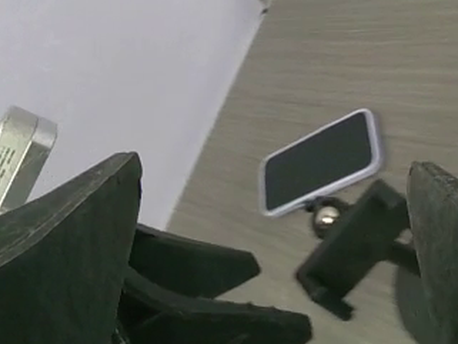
**Measure the gap from the fingertips to the phone stand at pixel (360, 231). (in mm)**
163

